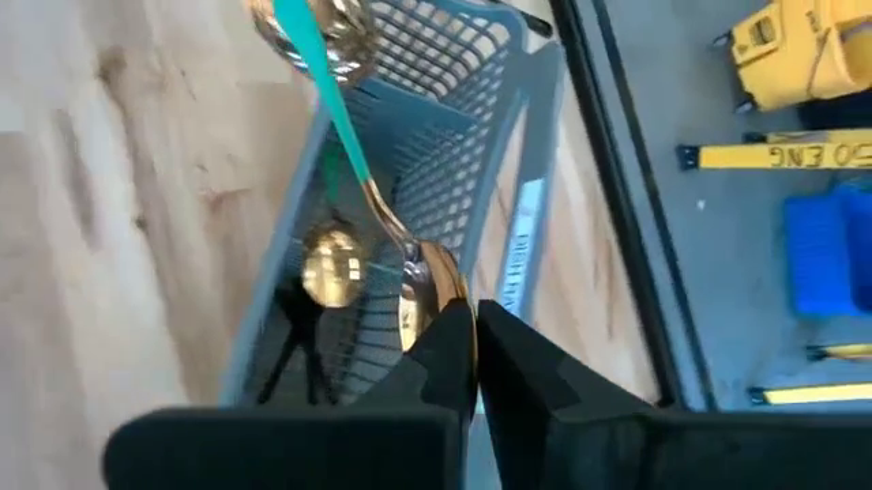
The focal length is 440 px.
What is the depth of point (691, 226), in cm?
169.7
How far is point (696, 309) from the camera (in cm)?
162.7
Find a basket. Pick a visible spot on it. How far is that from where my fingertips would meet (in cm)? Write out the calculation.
Where the fingertips would meet: at (477, 316), depth ≈ 10.9 cm
Basket: at (827, 218), depth ≈ 187.1 cm
Forward = object depth - fingertip depth = 187.1 - 10.9 = 176.2 cm
Right of the fingertips ≈ 166.8 cm
Down from the fingertips ≈ -11.4 cm
Straight-line distance = √(forward² + right² + down²) = √(176.2² + 166.8² + (-11.4)²) = 242.9 cm
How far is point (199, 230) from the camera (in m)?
0.312
